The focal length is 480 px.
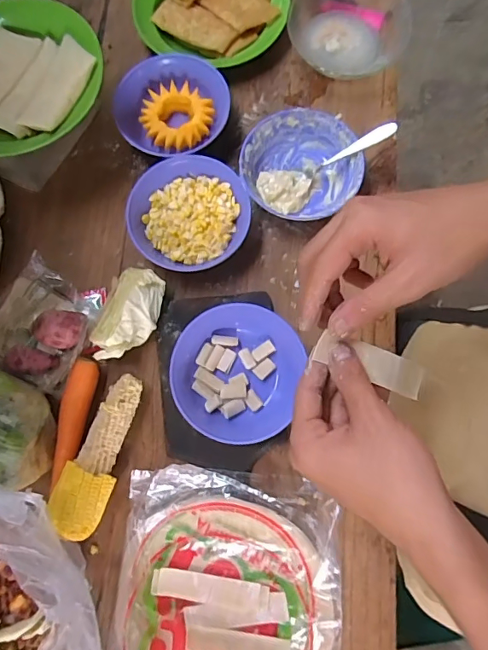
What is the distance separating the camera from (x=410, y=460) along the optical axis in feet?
0.951

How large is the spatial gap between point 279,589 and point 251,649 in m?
0.063

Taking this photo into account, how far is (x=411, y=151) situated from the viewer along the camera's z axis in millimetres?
1660

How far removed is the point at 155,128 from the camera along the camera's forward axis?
2.083 ft

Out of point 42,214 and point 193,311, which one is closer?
point 193,311

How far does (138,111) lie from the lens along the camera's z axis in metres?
0.652

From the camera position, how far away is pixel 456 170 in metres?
1.650

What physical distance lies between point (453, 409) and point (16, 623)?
0.492m

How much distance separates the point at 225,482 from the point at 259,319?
18.4cm

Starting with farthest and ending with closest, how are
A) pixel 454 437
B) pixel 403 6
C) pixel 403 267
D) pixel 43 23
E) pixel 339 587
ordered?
pixel 403 6
pixel 43 23
pixel 339 587
pixel 454 437
pixel 403 267

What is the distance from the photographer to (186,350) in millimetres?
554

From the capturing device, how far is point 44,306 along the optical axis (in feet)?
1.926

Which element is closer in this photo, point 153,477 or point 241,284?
point 153,477

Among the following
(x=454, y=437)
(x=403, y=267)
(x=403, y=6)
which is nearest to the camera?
(x=403, y=267)

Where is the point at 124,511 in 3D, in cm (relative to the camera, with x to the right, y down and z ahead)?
(-13.9, 21.3, 55.4)

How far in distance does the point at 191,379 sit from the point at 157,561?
20.1cm

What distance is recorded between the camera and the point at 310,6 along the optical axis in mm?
694

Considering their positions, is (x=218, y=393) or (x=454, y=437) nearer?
(x=454, y=437)

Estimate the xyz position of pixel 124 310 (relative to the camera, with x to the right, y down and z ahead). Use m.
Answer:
(-0.137, -0.018, 0.530)

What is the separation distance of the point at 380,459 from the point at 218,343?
0.980ft

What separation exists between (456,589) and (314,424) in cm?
10.9

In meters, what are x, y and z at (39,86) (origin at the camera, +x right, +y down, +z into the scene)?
(-0.255, -0.297, 0.560)

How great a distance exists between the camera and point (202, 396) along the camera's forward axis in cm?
55.7
